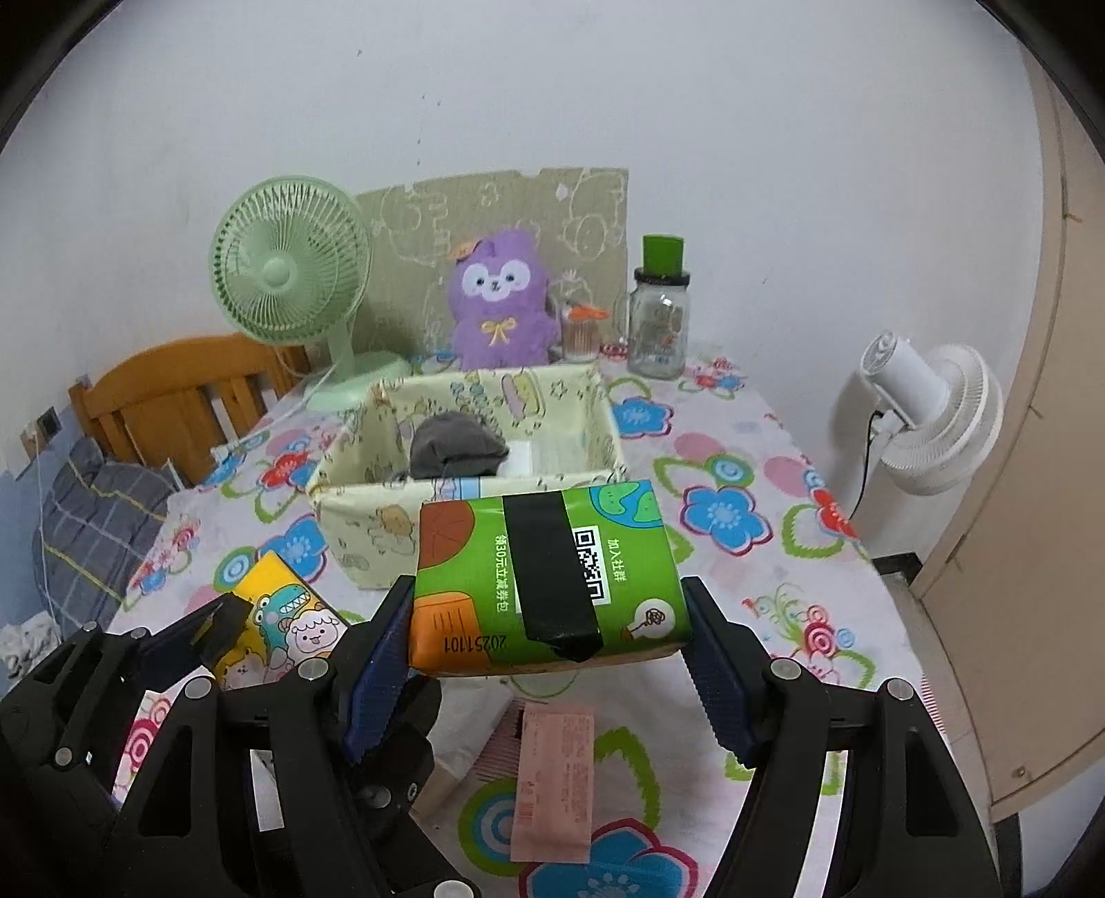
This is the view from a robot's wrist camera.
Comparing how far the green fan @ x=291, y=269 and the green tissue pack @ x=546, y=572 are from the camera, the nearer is the green tissue pack.
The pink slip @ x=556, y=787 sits 17.2 cm from the camera.
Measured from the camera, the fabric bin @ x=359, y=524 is 23.8 cm away.
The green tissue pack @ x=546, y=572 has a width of 6.8 cm.
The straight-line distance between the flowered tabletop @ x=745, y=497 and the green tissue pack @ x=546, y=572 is 30.2 cm.
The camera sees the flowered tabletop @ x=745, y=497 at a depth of 35.2 cm.
